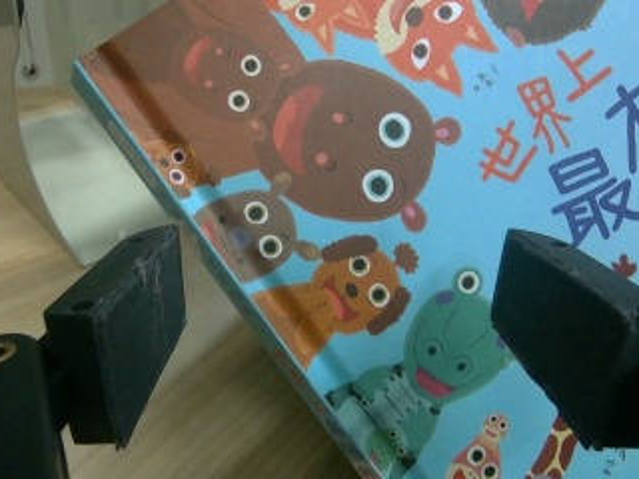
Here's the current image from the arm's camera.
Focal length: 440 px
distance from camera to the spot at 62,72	28.0 cm.
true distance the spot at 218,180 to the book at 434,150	6.5 cm.
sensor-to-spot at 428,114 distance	12.4 cm.
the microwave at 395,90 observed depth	No microwave in view.
